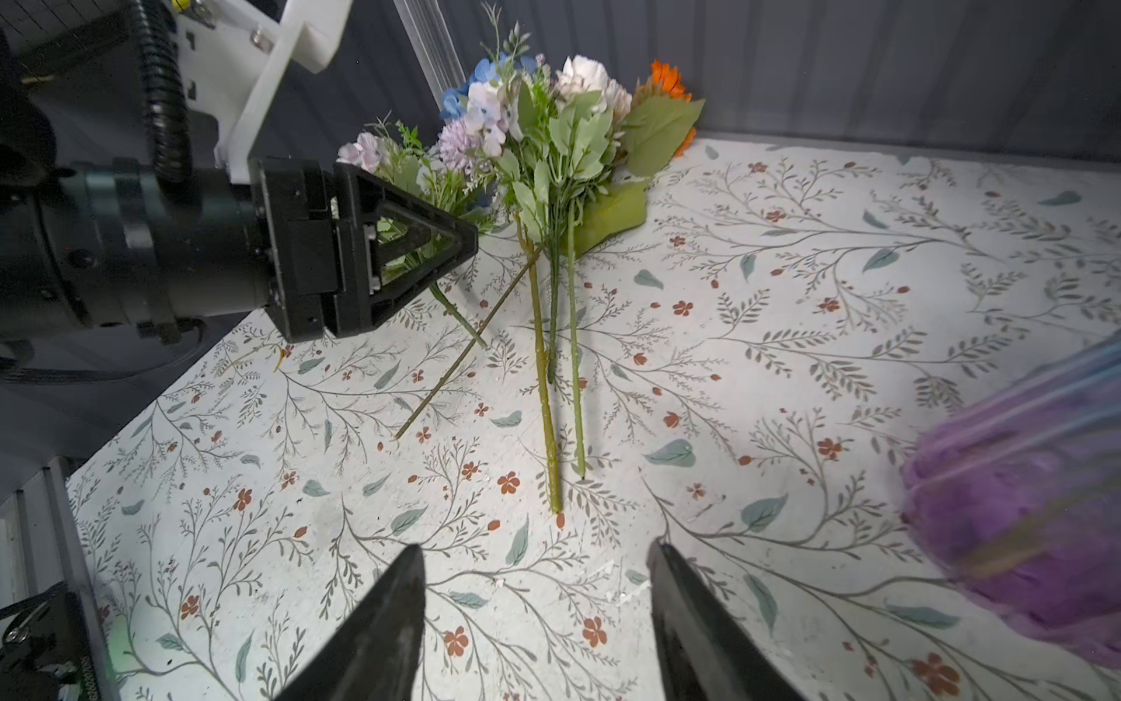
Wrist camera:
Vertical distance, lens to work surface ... 11.0 inches.
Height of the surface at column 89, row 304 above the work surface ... 8.9 inches.
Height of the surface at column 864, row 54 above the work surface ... 2.4 inches.
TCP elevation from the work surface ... 7.0 inches.
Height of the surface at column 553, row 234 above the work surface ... 1.6 inches.
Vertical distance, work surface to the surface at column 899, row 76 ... 1.7 inches.
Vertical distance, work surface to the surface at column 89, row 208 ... 9.6 inches.
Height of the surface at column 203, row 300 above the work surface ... 8.1 inches.
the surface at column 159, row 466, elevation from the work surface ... 0.0 inches.
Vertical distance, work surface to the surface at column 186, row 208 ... 9.1 inches.
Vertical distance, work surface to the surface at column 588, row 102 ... 4.6 inches.
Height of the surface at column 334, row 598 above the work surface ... 0.0 inches.
